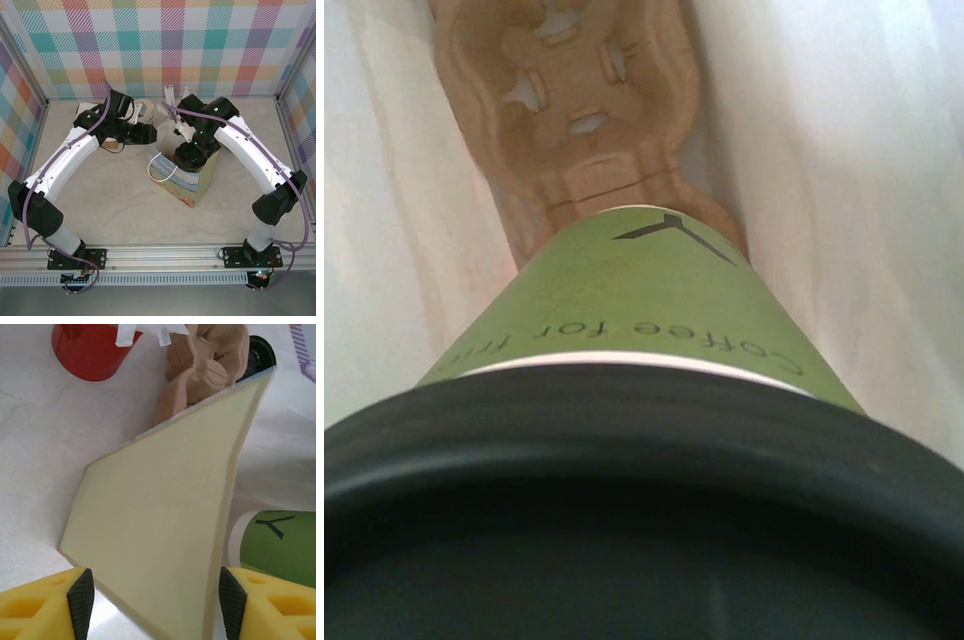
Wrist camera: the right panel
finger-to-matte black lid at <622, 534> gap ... 0.05 m
